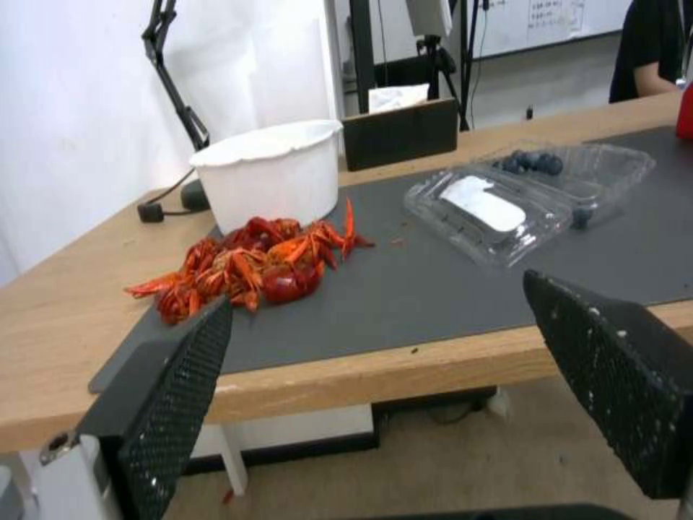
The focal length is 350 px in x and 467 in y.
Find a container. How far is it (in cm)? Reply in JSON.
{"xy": [275, 172], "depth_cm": 44.3}
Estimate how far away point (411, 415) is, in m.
1.254
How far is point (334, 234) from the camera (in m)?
0.423
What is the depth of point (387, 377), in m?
0.256
